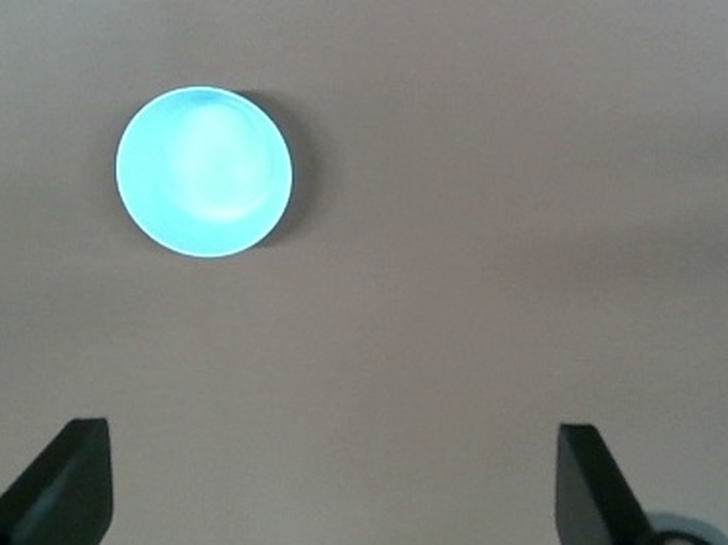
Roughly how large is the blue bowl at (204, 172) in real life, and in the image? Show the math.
Actual size ≈ 12.3 cm
Opposite edges: (115, 172), (292, 172)
Size in the image = 292 - 115 = 177 px
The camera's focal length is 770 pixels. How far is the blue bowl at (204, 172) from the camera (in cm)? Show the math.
Depth = focal length × actual size / size in the image = 770 × 12.3 / 177 = 53.5 cm
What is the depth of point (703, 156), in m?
0.555
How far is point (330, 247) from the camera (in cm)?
57.1
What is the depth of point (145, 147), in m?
0.540
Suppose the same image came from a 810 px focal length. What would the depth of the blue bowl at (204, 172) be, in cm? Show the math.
Depth = focal length × actual size / size in the image = 810 × 12.3 / 177 = 56.3 cm
